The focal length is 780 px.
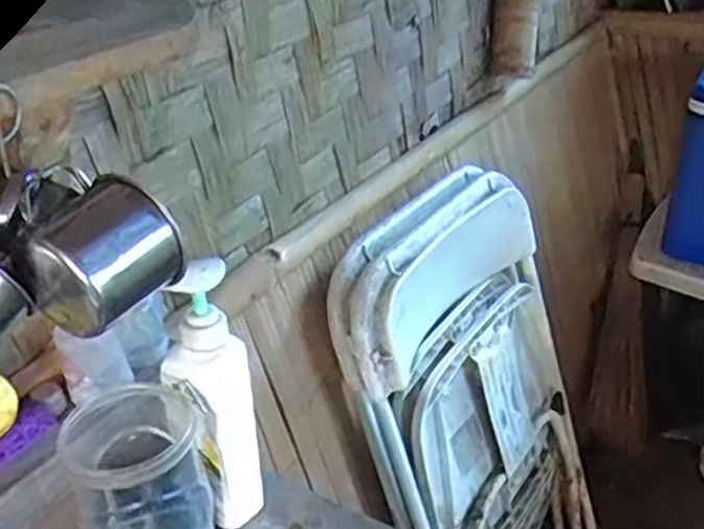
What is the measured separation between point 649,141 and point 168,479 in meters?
1.564

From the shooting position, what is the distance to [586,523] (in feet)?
4.647

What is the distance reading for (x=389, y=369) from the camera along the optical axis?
91.9cm

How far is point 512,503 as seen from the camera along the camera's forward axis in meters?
1.138

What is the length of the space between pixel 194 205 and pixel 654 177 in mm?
1350

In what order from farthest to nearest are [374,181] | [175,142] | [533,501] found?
[533,501], [374,181], [175,142]

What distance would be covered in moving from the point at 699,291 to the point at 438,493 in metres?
0.747

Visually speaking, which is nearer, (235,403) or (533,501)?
(235,403)

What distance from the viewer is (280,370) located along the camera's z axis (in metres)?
0.906

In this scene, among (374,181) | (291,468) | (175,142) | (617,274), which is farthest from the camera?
(617,274)

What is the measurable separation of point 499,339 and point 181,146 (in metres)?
0.539

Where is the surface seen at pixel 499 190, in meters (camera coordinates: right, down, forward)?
(0.216, -0.109, 1.135)

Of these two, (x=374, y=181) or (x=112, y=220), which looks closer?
(x=112, y=220)

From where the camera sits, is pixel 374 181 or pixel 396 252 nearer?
pixel 396 252

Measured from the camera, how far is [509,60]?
4.326 ft

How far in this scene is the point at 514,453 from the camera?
112.9 centimetres

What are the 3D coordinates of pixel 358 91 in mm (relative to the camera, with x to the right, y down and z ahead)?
(9, -231, 1037)

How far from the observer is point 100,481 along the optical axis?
538mm

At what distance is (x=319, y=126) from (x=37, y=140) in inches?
17.72

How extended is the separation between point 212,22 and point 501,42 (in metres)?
0.643

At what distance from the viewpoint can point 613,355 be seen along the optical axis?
1704 mm

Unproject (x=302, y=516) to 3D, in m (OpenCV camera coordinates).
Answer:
(-0.044, 0.223, 0.683)

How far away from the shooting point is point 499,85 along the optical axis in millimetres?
1342
